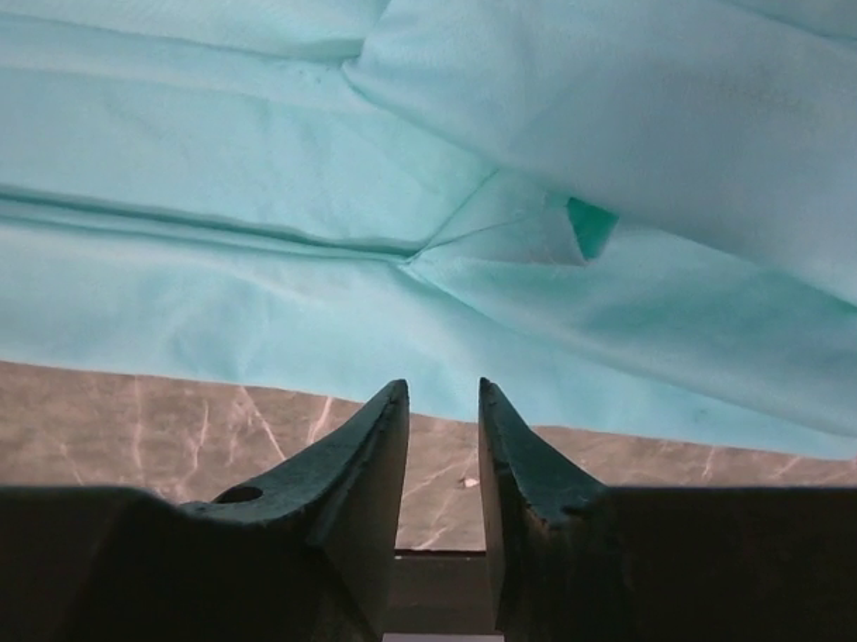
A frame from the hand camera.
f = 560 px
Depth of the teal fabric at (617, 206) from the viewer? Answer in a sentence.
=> Seen from the camera, the teal fabric at (617, 206) lies at a depth of 157 mm.
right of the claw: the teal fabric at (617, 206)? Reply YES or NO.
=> YES
